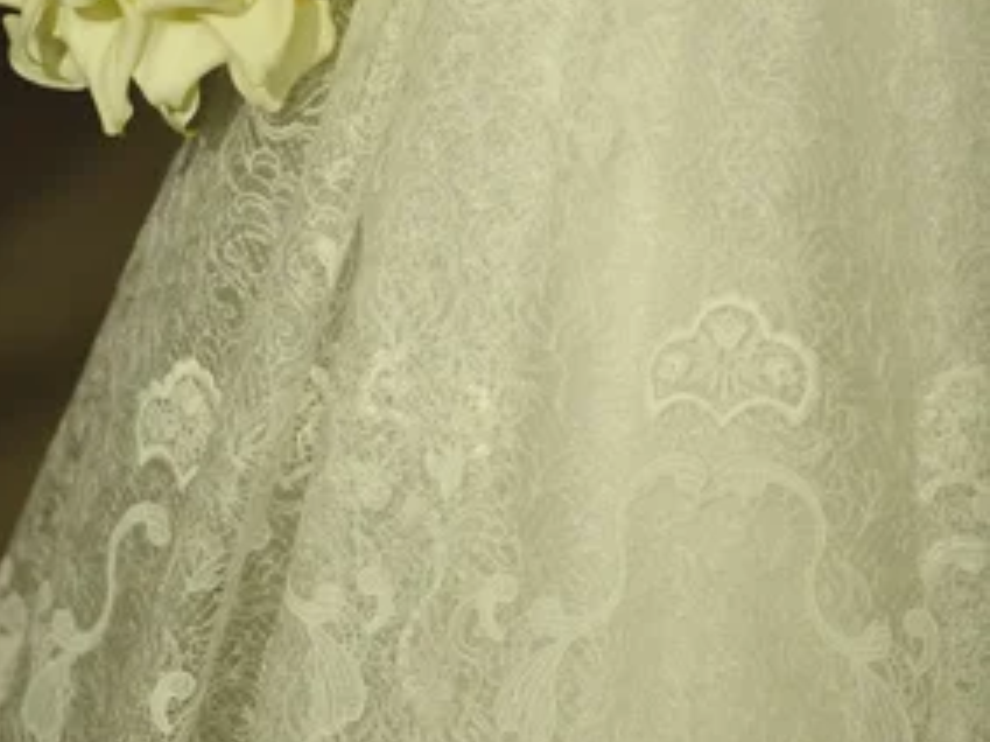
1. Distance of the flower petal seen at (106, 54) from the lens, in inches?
70.6 in
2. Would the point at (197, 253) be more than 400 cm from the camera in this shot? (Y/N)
N
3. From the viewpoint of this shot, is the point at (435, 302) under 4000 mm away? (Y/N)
Y
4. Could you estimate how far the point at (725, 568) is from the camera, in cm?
173.1 cm
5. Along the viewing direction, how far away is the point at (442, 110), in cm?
178.4 cm
